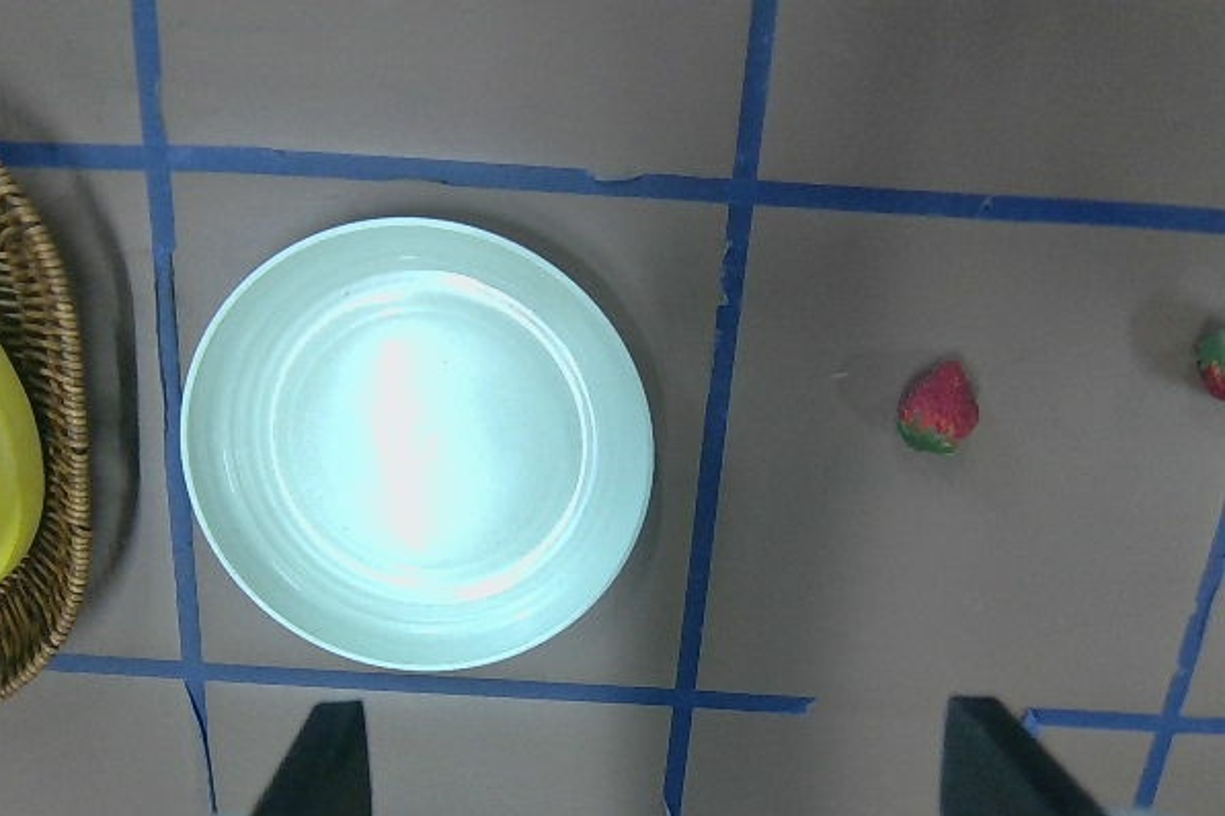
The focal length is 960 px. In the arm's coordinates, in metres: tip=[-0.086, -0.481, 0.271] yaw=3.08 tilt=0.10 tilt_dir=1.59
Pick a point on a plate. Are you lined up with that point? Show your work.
Plate: pixel (419, 445)
Spot straight below the gripper: (619, 401)
Error right in the picture ≈ -0.087 m
Error up in the picture ≈ -0.020 m
Picture right, in the arm's axes = (cos(yaw), sin(yaw)) = (cos(3.08), sin(3.08)) = (-0.998, 0.062)
Picture up, in the arm's axes = (-sin(yaw), cos(yaw)) = (-0.062, -0.998)
Move = error right × picture right + error up × picture up = -0.087 × (-0.998, 0.062) + (-0.020) × (-0.062, -0.998) = (0.088, 0.015) m
New position = tip + move = (-0.086, -0.481) + (0.088, 0.015) = (0.002, -0.466) m
Length of the move = √(0.088² + 0.015²) = 0.089 m
Lined up (within 0.02 m)? 0.089 ≥ 0.02, so no
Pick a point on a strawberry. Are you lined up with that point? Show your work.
Strawberry: pixel (940, 411)
Spot straight below the gripper: (619, 401)
Error right in the picture ≈ 0.131 m
Error up in the picture ≈ -0.005 m
Picture right, in the arm's axes = (cos(yaw), sin(yaw)) = (cos(3.08), sin(3.08)) = (-0.998, 0.062)
Picture up, in the arm's axes = (-sin(yaw), cos(yaw)) = (-0.062, -0.998)
Move = error right × picture right + error up × picture up = 0.131 × (-0.998, 0.062) + (-0.005) × (-0.062, -0.998) = (-0.130, 0.013) m
New position = tip + move = (-0.086, -0.481) + (-0.130, 0.013) = (-0.216, -0.468) m
Length of the move = √((-0.130)² + 0.013²) = 0.131 m
Lined up (within 0.02 m)? 0.131 ≥ 0.02, so no
